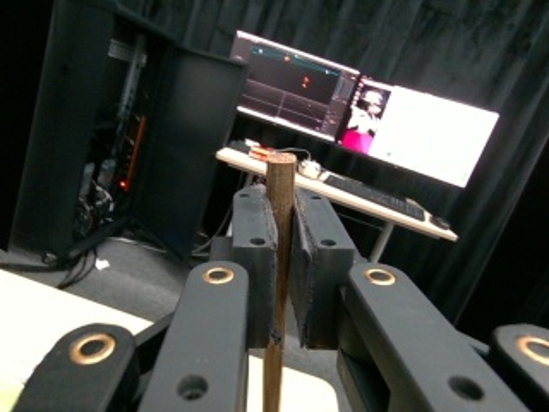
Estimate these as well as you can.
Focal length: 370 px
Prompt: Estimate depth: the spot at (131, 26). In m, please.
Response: 1.605m

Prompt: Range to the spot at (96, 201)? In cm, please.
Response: 180.2cm

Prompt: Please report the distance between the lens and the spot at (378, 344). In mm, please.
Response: 62mm

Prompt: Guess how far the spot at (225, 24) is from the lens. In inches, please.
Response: 75.2in

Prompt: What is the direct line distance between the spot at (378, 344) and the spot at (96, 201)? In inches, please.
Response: 77.3in

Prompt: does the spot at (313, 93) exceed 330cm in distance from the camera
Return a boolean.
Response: false

